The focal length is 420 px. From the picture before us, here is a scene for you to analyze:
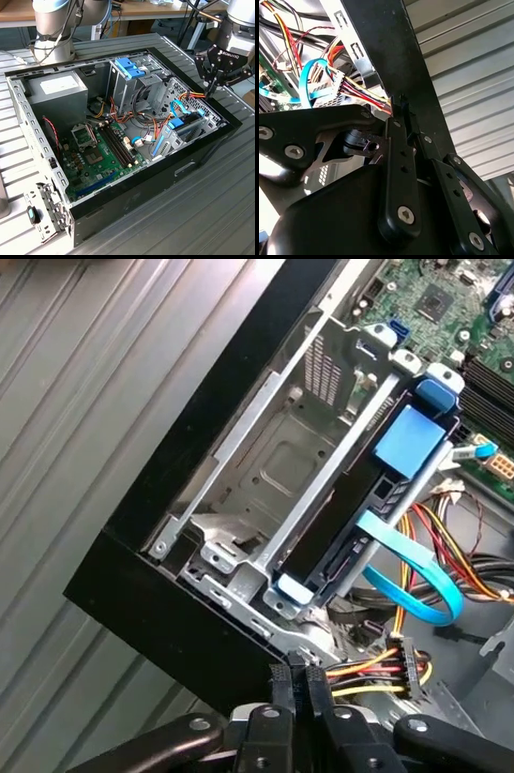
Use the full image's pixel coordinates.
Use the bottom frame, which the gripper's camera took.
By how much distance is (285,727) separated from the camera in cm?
10.0

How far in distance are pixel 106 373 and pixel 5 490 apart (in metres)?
0.137

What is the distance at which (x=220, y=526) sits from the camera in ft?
0.773

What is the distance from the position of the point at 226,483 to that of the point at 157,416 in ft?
0.274

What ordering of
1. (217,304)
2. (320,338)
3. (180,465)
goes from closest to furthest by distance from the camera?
(180,465)
(320,338)
(217,304)

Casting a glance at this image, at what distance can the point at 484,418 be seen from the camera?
1.000ft

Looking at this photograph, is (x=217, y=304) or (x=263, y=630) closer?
(x=263, y=630)

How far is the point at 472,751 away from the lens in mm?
90

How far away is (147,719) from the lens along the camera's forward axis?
1.201ft

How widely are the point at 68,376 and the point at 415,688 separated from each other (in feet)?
1.174

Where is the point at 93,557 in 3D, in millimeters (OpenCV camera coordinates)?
(-70, 18, 183)

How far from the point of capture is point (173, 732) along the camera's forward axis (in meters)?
0.096

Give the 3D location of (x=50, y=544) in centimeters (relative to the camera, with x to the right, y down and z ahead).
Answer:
(-18.1, 2.5, 37.5)

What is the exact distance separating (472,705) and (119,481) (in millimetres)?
332

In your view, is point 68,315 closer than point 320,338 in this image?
No

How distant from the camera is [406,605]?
0.733 ft

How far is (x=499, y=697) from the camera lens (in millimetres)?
285
